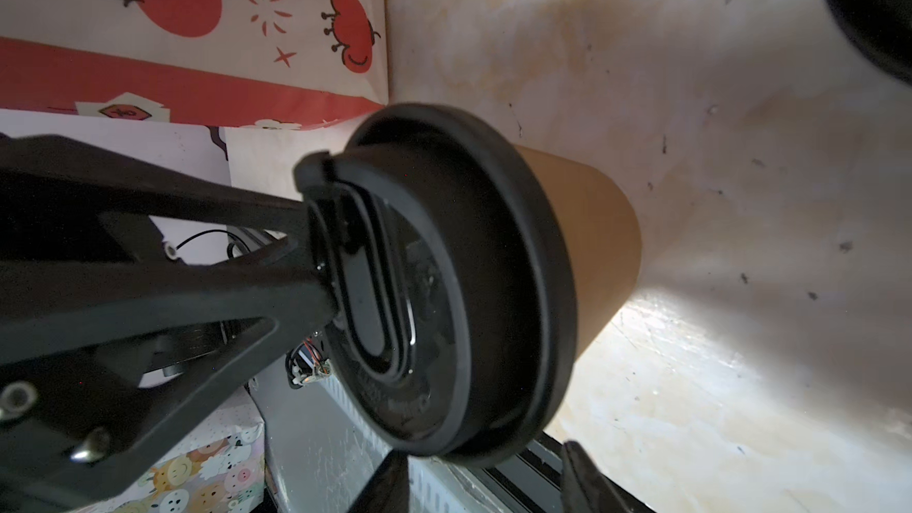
**Is the black lid located at column 440, row 251 inside 41mm of the manipulator's finger tips?
[A] Yes [B] No**
B

